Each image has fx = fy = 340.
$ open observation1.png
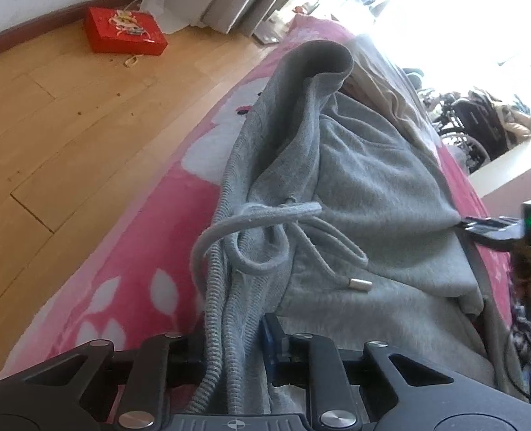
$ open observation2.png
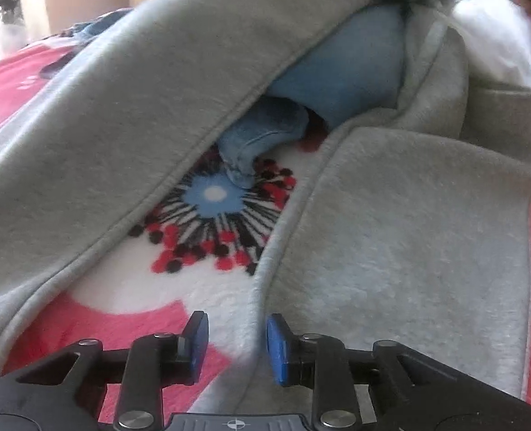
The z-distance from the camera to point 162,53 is 22 centimetres.
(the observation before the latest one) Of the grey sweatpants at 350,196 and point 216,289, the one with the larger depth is the grey sweatpants at 350,196.
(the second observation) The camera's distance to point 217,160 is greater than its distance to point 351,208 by 4 centimetres.
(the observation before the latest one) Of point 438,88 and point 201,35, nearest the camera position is point 201,35.
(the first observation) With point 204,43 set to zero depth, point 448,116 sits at 77 centimetres.
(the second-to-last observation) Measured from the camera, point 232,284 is 12 centimetres away.
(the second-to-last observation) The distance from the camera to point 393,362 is 8 centimetres.
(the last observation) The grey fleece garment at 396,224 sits 22 centimetres from the camera.
